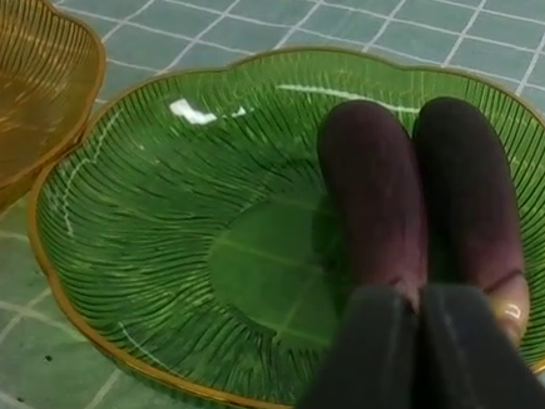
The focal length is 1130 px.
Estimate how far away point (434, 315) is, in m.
0.107
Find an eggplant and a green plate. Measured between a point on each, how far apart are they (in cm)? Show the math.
Eggplant: pixel (470, 192), depth ≈ 50.7 cm
Green plate: pixel (186, 223), depth ≈ 53.1 cm
Gap in the image plane ≈ 13.2 cm
Depth gap = 53.1 − 50.7 = 2.4 cm
Total distance = √(gap in the image plane² + depth gap²) = √(13.2² + 2.4²) = 13.4 cm
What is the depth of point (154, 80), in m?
0.561
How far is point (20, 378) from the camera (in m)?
0.440
